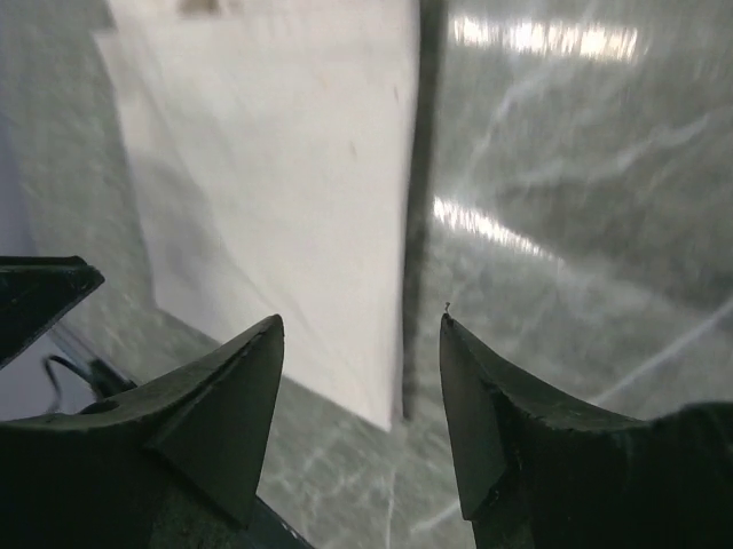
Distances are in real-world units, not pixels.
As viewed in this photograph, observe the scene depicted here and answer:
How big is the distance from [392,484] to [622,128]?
24.2cm

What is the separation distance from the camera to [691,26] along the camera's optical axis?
0.446 feet

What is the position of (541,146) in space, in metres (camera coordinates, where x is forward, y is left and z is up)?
(0.173, -0.064, 0.048)

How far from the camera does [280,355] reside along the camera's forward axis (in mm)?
145

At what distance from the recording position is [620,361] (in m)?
0.18

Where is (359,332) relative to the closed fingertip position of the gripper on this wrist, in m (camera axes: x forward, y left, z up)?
(0.112, 0.004, -0.016)

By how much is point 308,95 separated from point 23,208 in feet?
1.83

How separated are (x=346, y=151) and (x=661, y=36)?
0.13 metres

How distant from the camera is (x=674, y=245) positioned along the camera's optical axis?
156 millimetres

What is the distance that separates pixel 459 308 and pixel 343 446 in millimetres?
152

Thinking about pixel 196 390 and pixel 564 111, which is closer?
pixel 196 390

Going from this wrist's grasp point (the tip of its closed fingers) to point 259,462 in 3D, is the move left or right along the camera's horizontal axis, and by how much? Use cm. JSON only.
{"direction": "left", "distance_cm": 2.6}

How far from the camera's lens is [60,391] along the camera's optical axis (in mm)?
727

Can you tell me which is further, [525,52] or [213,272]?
[213,272]

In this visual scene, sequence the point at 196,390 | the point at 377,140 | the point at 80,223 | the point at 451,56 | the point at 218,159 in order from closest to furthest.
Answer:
the point at 196,390 → the point at 451,56 → the point at 377,140 → the point at 218,159 → the point at 80,223

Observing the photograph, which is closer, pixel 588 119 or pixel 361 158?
pixel 588 119

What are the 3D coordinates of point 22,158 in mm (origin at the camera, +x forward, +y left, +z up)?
(526, 418, 135)

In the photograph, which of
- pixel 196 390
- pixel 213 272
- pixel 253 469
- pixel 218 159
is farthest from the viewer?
pixel 213 272

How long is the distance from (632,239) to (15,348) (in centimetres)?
32.8

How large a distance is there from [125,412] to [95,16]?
1.250 ft

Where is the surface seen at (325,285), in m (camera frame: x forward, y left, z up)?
(0.264, 0.029, -0.008)

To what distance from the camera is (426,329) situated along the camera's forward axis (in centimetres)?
23.4

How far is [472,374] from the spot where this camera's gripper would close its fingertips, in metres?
0.06

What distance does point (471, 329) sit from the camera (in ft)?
0.71

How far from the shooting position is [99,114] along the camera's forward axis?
37.9 centimetres

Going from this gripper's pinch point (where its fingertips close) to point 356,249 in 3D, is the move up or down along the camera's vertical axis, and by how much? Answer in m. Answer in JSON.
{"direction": "up", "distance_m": 0.030}

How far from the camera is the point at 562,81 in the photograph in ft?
0.53
